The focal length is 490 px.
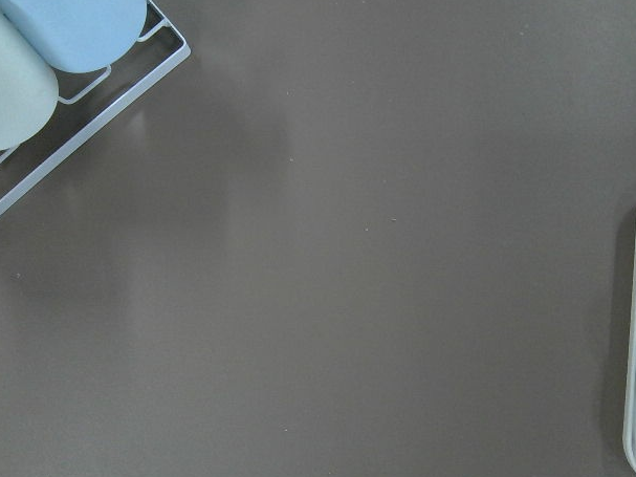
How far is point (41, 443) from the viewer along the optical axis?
13.94 inches

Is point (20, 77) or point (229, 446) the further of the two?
point (229, 446)

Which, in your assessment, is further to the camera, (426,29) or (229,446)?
(426,29)

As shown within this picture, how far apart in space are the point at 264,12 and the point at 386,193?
17.3 cm

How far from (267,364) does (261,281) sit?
0.201ft

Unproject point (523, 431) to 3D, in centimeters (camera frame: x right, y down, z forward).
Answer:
(14.9, 14.0, 35.3)

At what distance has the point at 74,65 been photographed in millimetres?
287

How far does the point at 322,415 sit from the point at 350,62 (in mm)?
269

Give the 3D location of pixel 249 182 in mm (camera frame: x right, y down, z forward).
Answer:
(-52, -42, 372)

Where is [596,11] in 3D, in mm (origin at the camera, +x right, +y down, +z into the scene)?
(219, -178, 384)

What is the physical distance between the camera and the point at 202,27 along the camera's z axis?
384mm

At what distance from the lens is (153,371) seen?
1.177ft

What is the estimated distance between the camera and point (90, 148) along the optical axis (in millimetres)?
375

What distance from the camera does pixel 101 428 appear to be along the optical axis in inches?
13.98

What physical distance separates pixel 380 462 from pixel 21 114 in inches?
12.84

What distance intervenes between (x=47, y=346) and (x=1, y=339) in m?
0.036

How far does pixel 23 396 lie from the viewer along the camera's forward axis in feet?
1.173

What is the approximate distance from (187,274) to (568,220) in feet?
0.949

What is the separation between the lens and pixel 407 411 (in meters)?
0.355

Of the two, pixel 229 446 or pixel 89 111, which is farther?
pixel 89 111

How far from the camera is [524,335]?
360mm
